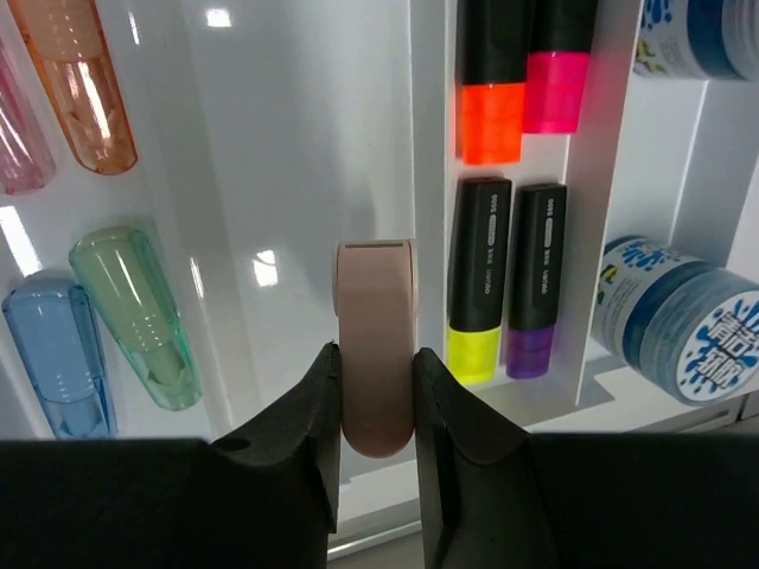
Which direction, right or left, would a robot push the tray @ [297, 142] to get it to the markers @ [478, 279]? Right
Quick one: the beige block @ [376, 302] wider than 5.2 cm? No
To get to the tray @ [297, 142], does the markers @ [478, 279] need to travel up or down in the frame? Up
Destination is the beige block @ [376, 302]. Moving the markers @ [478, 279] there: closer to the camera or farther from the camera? Closer
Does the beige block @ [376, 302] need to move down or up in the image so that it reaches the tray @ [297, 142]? Up
